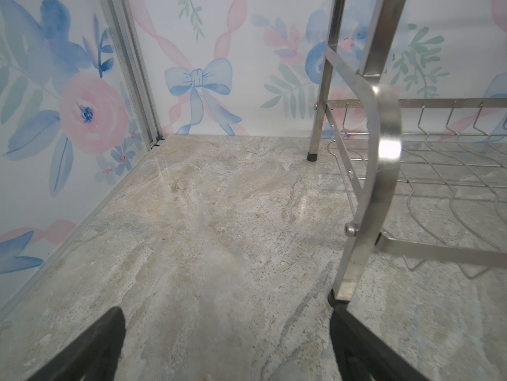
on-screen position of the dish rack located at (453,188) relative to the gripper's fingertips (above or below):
above
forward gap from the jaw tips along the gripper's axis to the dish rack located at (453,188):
19.3 cm
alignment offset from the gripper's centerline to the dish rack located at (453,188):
right: 30.1 cm / down: 3.2 cm
